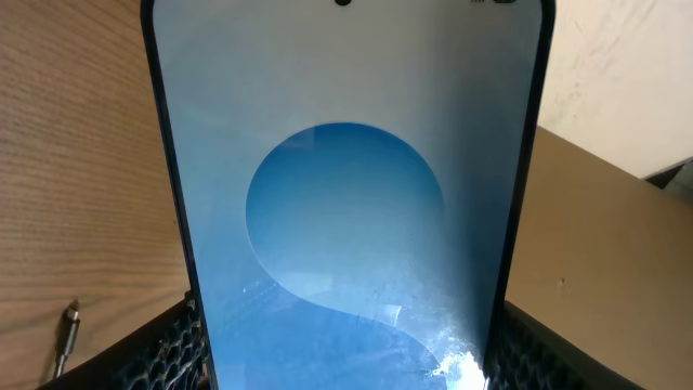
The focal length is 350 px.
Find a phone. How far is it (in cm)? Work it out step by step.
Location: (350, 107)
Endpoints: (174, 195), (522, 195)
Apparent size = 522 - 174 = 348 px
Real size ≈ 7.7 cm
Distance from the camera = focal length * real size / apparent size = 350 * 7.7 / 348 = 7.7 cm
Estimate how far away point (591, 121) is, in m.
0.735
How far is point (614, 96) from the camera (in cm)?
61.7
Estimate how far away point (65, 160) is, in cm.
16.9
